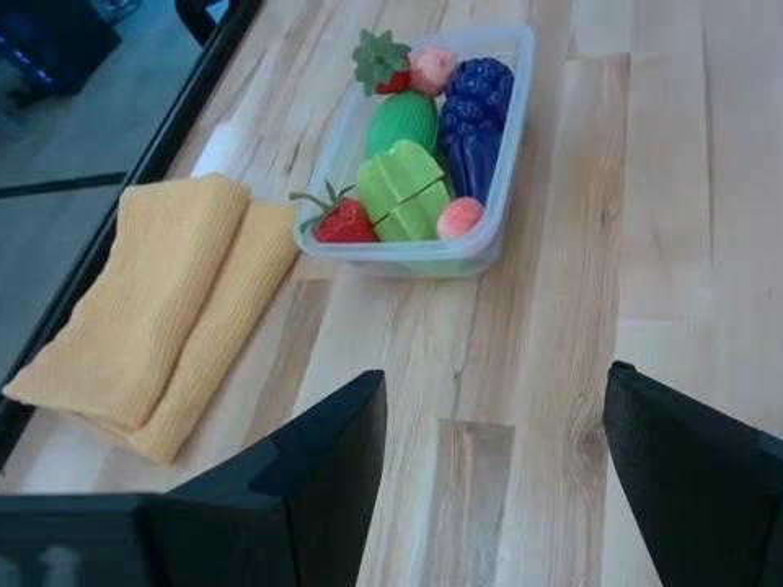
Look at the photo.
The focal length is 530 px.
Measured directly from the gripper's fingertips, is the eggplant more than 300 mm away? Answer yes or no.
=> No.
To reach the strawberry seen at column 345, row 227, which way would the eggplant need to slide across the image, right or left?
=> Left.
Advancing 300 mm: do the gripper fingertips stop short of the strawberry seen at column 345, row 227? Answer yes or no.
=> No.
